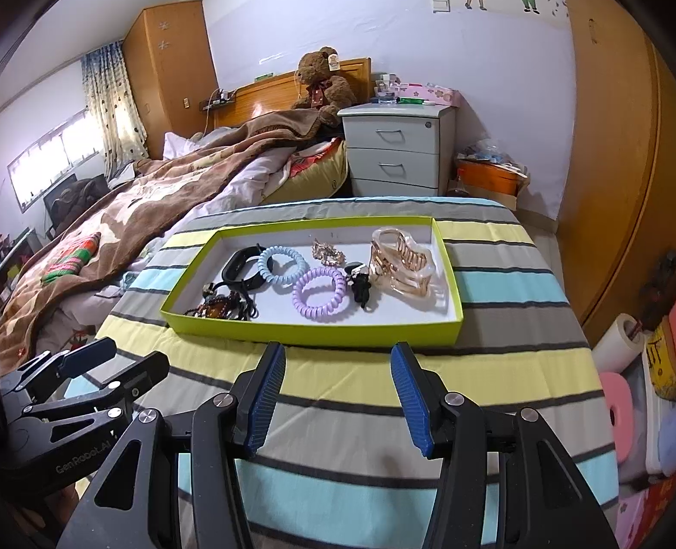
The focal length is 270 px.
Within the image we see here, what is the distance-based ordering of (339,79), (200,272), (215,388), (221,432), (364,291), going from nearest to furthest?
1. (221,432)
2. (215,388)
3. (364,291)
4. (200,272)
5. (339,79)

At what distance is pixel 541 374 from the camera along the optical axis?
155mm

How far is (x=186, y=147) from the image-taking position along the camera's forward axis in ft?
4.889

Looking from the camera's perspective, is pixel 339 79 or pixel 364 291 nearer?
pixel 364 291

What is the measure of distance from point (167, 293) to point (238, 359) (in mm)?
169

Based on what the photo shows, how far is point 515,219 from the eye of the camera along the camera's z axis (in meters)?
0.322

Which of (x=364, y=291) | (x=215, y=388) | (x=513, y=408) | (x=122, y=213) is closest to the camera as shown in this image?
(x=513, y=408)

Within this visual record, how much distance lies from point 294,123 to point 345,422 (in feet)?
3.916

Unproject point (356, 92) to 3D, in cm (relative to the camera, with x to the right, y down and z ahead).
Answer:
(9.6, -94.4, 113.5)

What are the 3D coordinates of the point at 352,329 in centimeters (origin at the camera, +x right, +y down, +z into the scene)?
(1.1, 3.9, 18.8)

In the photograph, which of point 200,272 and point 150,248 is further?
point 150,248

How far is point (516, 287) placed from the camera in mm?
228

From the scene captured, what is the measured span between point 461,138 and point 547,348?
4.175ft

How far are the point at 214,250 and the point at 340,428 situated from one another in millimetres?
268

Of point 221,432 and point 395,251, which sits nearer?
point 221,432

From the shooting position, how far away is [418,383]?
85 millimetres

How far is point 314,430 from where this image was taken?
160 millimetres

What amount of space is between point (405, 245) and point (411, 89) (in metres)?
1.132

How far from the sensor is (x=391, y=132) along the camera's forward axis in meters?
0.877

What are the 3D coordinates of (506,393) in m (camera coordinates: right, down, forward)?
(0.126, 0.087, 0.153)

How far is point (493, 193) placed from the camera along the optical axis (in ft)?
3.227

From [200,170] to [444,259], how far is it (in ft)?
4.000

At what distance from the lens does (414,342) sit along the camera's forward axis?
0.634 feet
